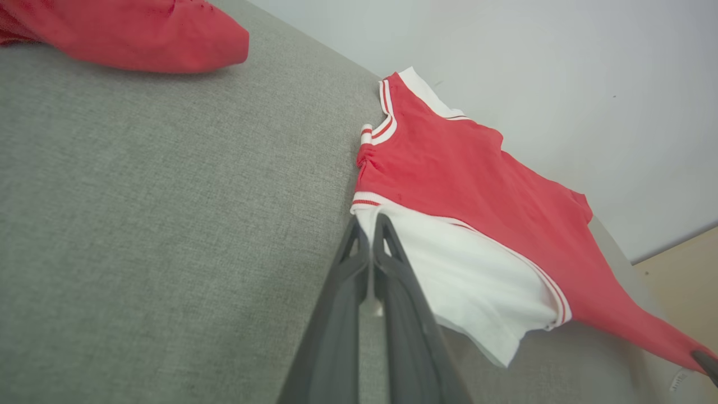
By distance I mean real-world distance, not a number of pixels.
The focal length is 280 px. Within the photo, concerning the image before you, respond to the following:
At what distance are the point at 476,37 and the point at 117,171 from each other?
0.623m

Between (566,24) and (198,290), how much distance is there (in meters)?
0.738

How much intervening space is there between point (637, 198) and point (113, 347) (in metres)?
1.252

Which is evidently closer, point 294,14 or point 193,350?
point 193,350

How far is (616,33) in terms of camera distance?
1.696ft

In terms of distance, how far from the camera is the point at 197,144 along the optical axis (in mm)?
157

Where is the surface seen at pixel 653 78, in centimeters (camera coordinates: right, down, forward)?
(67.0, -30.9, 57.6)

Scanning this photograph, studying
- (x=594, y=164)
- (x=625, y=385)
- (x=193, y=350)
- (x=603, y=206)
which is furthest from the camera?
(x=603, y=206)

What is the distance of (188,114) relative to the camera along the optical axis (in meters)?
0.166

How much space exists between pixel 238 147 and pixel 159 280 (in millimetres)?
91

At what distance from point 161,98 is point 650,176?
3.882 ft

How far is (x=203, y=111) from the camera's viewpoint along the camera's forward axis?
172mm

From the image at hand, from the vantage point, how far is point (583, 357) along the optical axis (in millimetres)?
234

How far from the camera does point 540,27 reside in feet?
1.678

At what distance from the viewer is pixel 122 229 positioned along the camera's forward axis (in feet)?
0.387

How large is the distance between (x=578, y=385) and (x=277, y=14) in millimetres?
670

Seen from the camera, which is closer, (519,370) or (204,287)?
(204,287)

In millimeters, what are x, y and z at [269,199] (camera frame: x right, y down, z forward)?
(-54, -8, 161)

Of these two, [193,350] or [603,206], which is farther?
[603,206]

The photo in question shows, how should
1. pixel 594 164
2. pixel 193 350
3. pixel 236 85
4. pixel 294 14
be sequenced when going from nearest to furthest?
1. pixel 193 350
2. pixel 236 85
3. pixel 294 14
4. pixel 594 164

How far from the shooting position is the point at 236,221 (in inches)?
5.69

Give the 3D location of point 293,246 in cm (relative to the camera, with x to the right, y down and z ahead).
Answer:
(-3.8, 1.9, 15.3)

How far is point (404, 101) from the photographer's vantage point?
1.050 ft
